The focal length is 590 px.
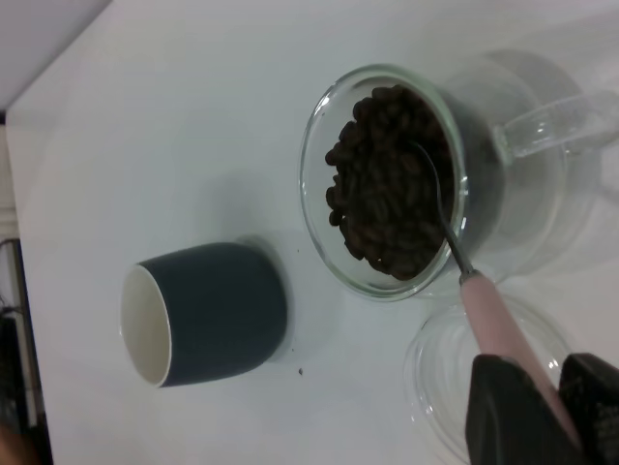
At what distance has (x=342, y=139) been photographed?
243mm

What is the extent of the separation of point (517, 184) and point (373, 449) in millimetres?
185

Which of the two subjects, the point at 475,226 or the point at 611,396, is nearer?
the point at 611,396

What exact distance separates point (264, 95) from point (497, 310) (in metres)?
0.290

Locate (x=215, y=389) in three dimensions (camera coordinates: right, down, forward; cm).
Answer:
(-7.5, 12.8, 49.6)

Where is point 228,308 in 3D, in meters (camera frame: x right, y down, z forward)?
(-0.047, 0.044, 0.368)

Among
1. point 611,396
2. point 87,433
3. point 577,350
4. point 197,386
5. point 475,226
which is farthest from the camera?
point 87,433

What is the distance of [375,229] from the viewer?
0.234m

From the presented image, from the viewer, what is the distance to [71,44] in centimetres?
65.8

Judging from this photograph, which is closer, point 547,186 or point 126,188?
point 547,186

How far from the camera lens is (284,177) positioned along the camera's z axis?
0.390 meters

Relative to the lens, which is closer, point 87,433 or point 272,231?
point 272,231

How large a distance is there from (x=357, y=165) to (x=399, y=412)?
0.163 metres

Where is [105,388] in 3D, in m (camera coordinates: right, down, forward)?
(-0.236, 0.179, 0.705)

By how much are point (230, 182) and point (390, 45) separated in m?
0.177

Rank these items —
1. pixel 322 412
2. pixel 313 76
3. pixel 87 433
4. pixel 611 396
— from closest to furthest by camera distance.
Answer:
pixel 611 396
pixel 313 76
pixel 322 412
pixel 87 433

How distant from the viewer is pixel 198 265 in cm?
37.5

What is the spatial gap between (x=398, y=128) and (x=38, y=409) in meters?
1.356

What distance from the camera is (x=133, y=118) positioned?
558 millimetres

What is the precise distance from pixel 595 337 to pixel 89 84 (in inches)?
22.03

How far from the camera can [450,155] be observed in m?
0.205

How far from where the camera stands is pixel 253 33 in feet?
1.310

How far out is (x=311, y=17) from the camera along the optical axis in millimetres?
354
